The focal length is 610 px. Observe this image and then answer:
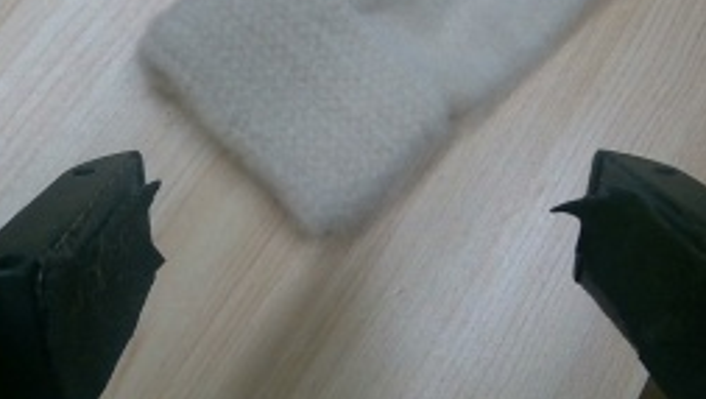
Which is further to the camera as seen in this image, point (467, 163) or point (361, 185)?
point (467, 163)

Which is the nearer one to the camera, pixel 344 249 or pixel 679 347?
pixel 679 347

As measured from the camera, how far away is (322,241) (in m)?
0.168

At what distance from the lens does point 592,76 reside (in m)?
0.193

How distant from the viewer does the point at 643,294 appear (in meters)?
0.090

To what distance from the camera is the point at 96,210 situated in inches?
3.34

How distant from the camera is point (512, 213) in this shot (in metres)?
0.179

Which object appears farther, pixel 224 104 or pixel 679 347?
pixel 224 104

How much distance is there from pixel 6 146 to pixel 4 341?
10.9cm

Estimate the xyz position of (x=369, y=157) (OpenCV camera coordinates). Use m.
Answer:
(0.004, -0.011, 0.161)

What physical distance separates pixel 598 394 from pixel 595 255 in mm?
87

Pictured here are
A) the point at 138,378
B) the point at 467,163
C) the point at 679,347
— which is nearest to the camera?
the point at 679,347

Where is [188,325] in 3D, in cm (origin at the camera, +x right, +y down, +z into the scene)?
(-4.3, 3.3, 15.7)

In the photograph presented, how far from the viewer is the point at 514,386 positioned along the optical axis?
168 millimetres

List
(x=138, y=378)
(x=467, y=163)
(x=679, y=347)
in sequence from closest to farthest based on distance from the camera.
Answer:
(x=679, y=347) < (x=138, y=378) < (x=467, y=163)

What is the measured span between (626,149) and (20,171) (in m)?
0.176

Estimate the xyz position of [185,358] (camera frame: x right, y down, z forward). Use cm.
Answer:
(-4.4, 4.1, 15.5)

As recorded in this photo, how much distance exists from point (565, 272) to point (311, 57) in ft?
0.312

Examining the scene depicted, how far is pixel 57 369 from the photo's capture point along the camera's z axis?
0.234ft

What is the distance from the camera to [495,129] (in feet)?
0.604

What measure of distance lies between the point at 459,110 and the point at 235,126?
0.212 feet

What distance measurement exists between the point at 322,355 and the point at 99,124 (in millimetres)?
88

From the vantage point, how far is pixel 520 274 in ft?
0.576
